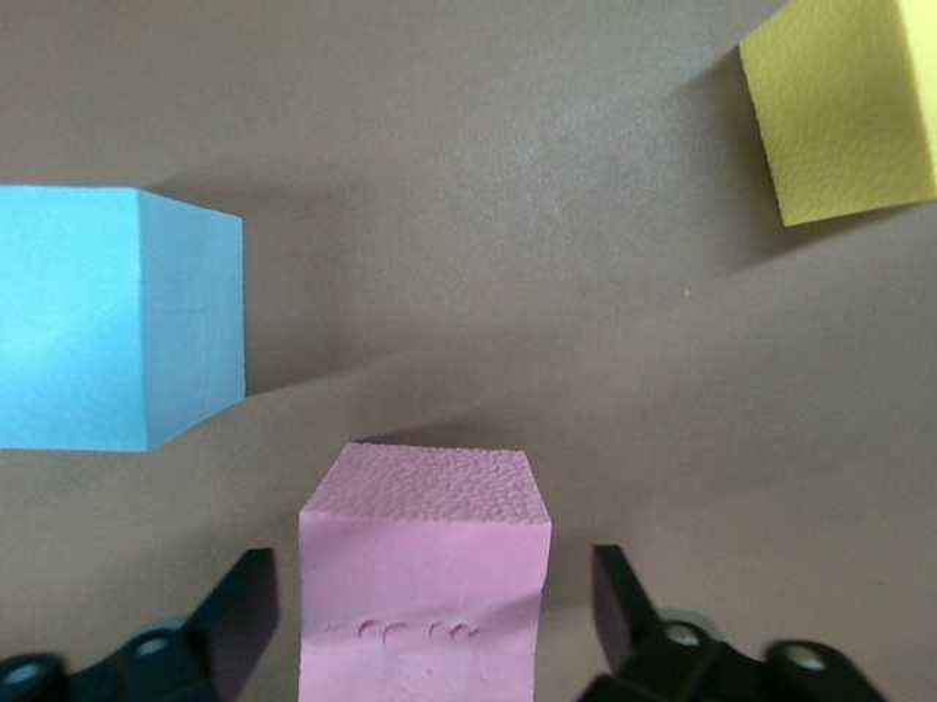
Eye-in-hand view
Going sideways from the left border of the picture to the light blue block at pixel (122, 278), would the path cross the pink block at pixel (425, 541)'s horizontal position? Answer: no
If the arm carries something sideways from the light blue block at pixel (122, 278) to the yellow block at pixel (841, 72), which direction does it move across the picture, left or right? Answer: right
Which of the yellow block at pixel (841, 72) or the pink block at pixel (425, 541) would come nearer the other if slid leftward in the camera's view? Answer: the yellow block
